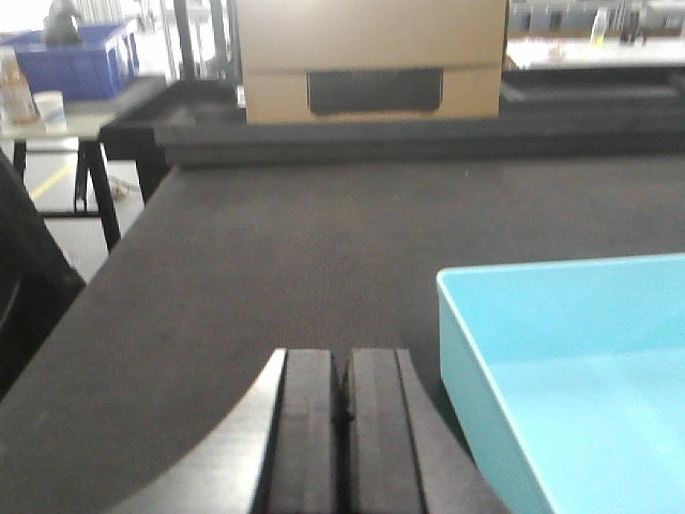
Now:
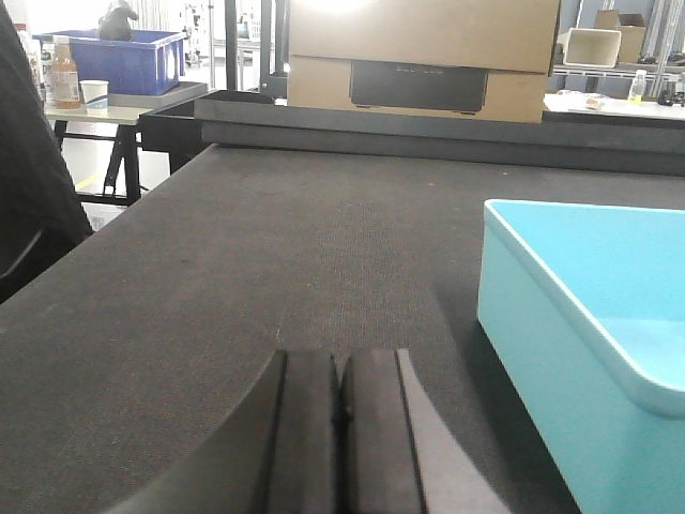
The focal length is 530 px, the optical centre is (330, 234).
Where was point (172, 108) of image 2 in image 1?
[132, 114]
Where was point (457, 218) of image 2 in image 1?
[422, 242]
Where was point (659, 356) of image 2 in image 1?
[605, 400]
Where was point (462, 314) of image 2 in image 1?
[428, 370]
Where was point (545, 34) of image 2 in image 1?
[496, 26]
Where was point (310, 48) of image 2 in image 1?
[264, 64]
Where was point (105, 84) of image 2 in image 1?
[59, 97]
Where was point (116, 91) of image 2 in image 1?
[71, 99]
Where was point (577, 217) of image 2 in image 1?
[524, 281]
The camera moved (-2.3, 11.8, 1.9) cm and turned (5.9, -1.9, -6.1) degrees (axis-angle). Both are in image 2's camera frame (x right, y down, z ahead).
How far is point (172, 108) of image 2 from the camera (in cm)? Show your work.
Same point in image 1: (132, 114)
Lens distortion: small
Without the rotation = (132, 114) rotated by (-5.9, 1.9, 6.1) degrees = (166, 153)
Parallax in y = 153 - 108 = 45 px
Pixels from centre = 153 - 234 = -81 px
Depth = (focal length · move down - pixels from centre · move ahead) / parallax = (530 · 11.8 - (-81) · 1.9) / 45 = (6254 - (-153.9)) / 45 = 6407.9 / 45 = 142.4 cm
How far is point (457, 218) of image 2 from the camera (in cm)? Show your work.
Same point in image 1: (422, 242)
Lens distortion: small
Without the rotation = (422, 242) rotated by (-5.9, 1.9, 6.1) degrees = (437, 308)
Parallax in y = 308 - 218 = 90 px
Pixels from centre = 308 - 234 = 74 px
Depth = (focal length · move down - pixels from centre · move ahead) / parallax = (530 · 11.8 - 74 · 1.9) / 90 = (6254 - 140.6) / 90 = 6113.4 / 90 = 67.9 cm
